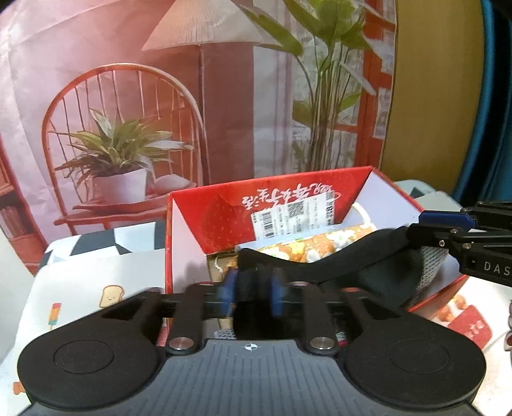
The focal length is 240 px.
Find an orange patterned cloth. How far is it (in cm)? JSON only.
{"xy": [320, 246], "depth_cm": 26.0}
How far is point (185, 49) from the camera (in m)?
0.379
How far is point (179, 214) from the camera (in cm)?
29.0
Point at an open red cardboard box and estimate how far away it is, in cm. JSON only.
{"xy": [223, 211], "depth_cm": 31.7}
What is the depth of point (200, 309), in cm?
7.7
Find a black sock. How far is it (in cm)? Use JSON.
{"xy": [351, 265], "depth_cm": 17.0}
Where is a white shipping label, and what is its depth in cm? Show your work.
Location: (294, 214)
Endpoints: (253, 230), (334, 206)
Size in the image = √((334 − 253)² + (230 − 206)²) = 84 px
Real size ≈ 13.2 cm
Depth = focal length × real size / size in the image = 240 × 13.2 / 84 = 37.7 cm
